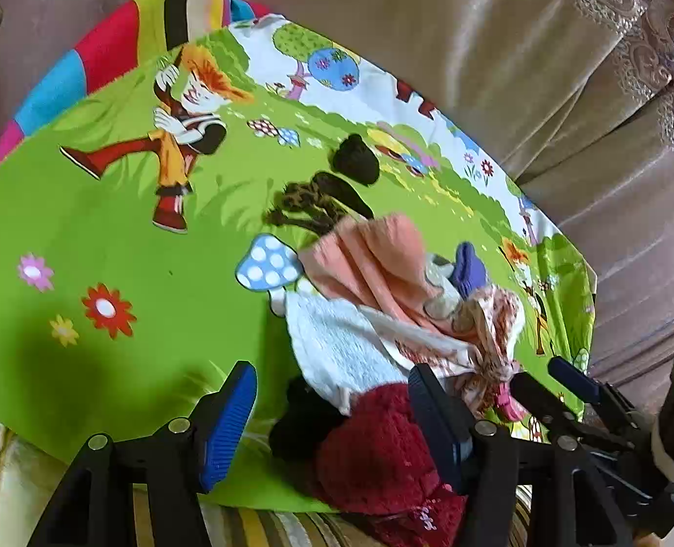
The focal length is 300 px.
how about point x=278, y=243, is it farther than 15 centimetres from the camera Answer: yep
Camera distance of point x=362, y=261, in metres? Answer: Somewhere near 0.207 metres.
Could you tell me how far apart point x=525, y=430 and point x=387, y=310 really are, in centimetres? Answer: That's roughly 26.7 centimetres.
